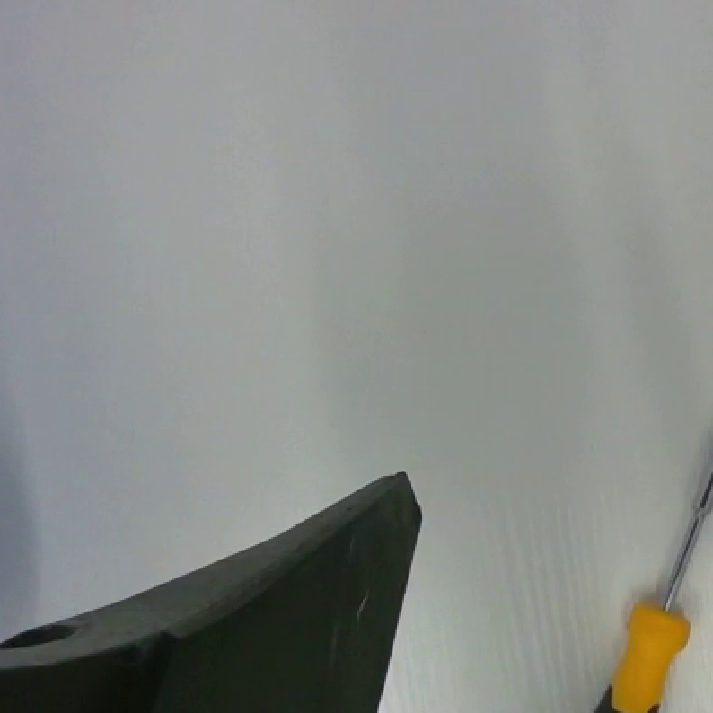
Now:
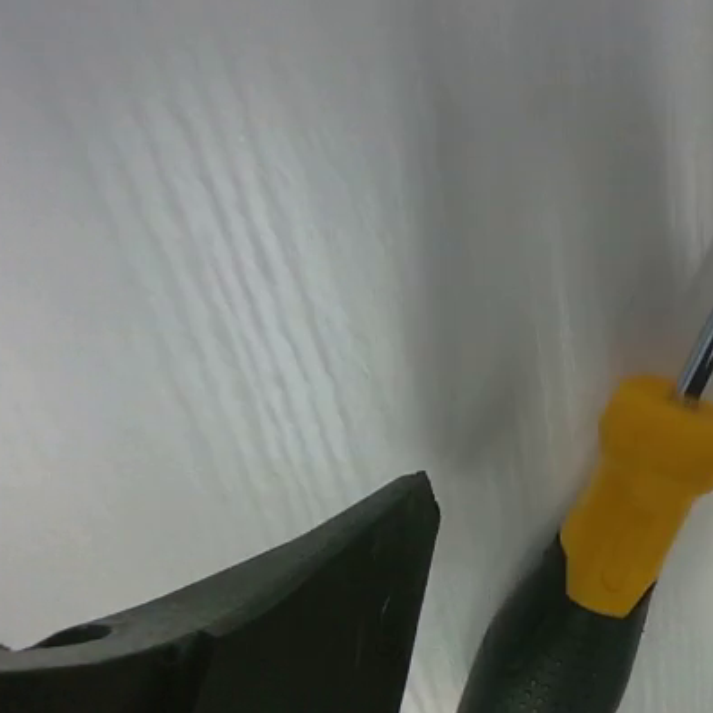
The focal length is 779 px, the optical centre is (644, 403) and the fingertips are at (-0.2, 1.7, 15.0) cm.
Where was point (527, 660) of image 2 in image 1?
out of view
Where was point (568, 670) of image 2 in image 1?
out of view
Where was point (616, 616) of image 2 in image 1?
out of view
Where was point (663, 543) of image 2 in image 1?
[660, 676]
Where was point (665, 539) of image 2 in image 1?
[661, 674]
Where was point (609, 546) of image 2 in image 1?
[631, 678]
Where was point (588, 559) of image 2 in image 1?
[621, 687]
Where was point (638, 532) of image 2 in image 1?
[645, 668]
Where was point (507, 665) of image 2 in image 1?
out of view
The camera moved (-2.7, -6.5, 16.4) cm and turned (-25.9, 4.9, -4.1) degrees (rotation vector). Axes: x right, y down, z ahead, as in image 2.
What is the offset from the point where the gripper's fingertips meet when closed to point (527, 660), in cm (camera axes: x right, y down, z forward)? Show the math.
Match in image 1: out of view, so can't triangulate
Estimated depth: about 15.7 cm
Right of the camera = (x - centre x) * depth / focal length = (527 - 644) * 15.7 / 779 = -2.4 cm
Down from the camera = (y - centre y) * depth / focal length = (660 - 403) * 15.7 / 779 = 5.2 cm
From the fingertips = (right, down, depth) - fingertips = (-2.4, 5.2, 15.7) - (-0.2, 1.7, 15.0) = (-2.2, 3.5, 0.7) cm
Between the fingers? no
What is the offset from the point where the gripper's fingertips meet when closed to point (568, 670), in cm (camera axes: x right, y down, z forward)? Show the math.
Match in image 1: out of view, so can't triangulate
Estimated depth: about 15.7 cm
Right of the camera = (x - centre x) * depth / focal length = (568 - 644) * 15.7 / 779 = -1.5 cm
Down from the camera = (y - centre y) * depth / focal length = (670 - 403) * 15.7 / 779 = 5.4 cm
From the fingertips = (right, down, depth) - fingertips = (-1.5, 5.4, 15.7) - (-0.2, 1.7, 15.0) = (-1.3, 3.7, 0.7) cm
Between the fingers? no
